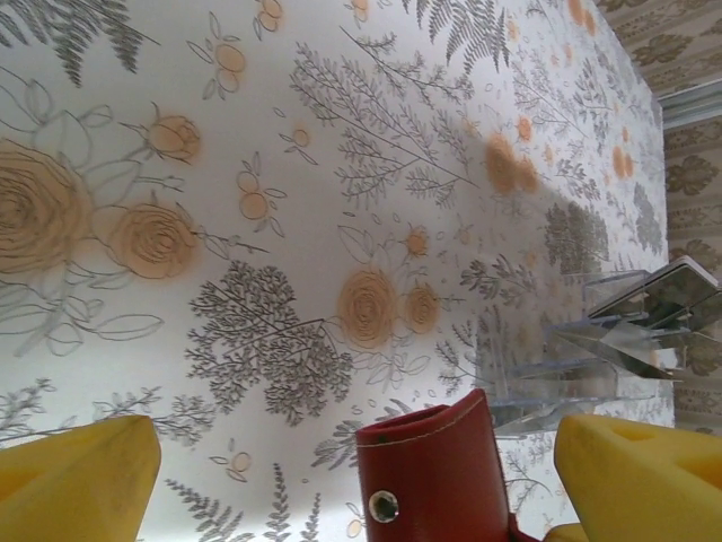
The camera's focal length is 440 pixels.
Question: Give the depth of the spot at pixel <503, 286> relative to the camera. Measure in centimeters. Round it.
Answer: Approximately 32 cm

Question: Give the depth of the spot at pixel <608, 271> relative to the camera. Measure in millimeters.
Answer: Approximately 469 mm

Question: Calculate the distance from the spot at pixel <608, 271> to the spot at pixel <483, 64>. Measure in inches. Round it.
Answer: Approximately 11 in

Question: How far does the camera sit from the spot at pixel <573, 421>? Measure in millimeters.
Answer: Approximately 90 mm

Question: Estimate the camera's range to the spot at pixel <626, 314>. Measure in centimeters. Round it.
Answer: Approximately 24 cm

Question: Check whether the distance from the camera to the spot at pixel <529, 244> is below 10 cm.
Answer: No

